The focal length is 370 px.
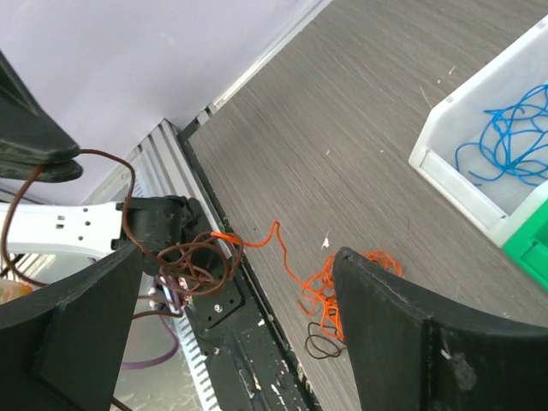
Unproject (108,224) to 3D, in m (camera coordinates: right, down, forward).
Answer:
(-0.186, 0.022, 0.401)

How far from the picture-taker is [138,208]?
0.415 meters

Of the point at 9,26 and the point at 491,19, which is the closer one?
the point at 491,19

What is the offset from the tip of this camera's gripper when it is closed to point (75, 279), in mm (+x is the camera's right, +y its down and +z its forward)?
(-40, 1, -48)

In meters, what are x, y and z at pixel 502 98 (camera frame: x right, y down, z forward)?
(0.217, -0.103, 0.372)

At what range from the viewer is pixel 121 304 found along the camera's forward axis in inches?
4.75

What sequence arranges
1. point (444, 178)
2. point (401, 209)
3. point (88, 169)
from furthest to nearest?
point (88, 169)
point (401, 209)
point (444, 178)

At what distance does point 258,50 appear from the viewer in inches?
27.30

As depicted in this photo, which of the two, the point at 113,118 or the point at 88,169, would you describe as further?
the point at 88,169

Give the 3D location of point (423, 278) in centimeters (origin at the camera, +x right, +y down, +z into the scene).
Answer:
(14.8, 7.3, 38.1)

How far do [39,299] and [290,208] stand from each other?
41.2 centimetres

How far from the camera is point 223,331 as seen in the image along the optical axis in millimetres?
471

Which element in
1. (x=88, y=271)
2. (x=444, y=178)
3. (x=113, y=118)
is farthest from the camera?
(x=113, y=118)

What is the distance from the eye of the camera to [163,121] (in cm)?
70.4

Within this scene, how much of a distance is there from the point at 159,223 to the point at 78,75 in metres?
0.336

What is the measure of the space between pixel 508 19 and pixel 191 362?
21.90 inches

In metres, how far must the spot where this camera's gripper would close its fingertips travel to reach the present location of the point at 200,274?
0.366

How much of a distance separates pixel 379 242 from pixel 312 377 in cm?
16.2

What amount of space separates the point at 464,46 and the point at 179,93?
1.510 ft

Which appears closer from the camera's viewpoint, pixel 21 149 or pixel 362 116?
pixel 21 149

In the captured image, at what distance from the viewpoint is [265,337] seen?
442 millimetres

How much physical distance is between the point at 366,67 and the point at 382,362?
18.68 inches

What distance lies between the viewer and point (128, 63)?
1.964 feet

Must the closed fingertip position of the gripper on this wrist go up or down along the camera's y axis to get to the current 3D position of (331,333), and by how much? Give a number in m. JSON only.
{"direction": "down", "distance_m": 0.119}

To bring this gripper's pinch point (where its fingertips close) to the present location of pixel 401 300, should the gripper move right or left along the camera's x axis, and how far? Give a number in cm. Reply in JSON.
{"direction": "right", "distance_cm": 4.7}

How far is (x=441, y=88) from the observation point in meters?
0.444

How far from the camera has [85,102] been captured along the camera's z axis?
1.998 feet
